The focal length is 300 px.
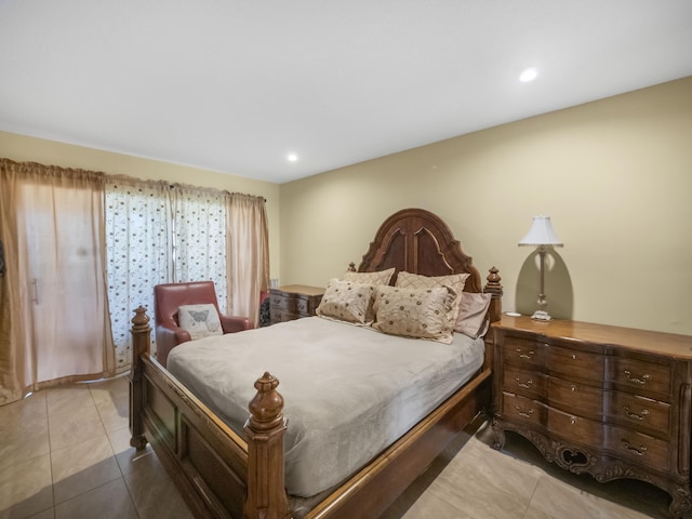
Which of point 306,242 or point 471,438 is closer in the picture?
point 471,438

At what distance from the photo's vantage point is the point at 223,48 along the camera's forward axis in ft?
5.35

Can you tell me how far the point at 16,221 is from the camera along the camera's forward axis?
2680 mm

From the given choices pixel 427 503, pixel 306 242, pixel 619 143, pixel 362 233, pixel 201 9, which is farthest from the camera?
pixel 306 242

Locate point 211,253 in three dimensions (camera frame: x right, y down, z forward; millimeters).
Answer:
(-1797, -79, 3943)

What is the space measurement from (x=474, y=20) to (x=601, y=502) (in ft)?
8.66

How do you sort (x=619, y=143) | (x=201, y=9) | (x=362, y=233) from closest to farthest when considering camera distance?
(x=201, y=9)
(x=619, y=143)
(x=362, y=233)

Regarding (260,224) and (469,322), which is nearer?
(469,322)

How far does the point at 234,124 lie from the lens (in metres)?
2.58

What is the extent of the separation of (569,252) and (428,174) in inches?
56.1

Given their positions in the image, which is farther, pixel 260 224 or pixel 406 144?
pixel 260 224

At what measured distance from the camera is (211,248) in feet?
12.9

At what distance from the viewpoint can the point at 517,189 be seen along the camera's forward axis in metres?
2.51

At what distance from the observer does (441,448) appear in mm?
1779

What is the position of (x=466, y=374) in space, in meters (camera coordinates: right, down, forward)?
(0.85, 0.81, 2.07)

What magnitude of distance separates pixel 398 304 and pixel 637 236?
1699 mm

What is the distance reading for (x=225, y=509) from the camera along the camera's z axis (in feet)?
3.94

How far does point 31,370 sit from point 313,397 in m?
3.19

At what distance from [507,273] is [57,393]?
4308 millimetres

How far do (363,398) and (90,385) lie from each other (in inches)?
125

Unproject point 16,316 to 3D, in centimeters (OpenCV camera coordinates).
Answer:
(-297, 51, 267)

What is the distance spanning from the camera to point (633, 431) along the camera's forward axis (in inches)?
63.7

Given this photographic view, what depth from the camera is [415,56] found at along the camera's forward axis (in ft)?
5.54
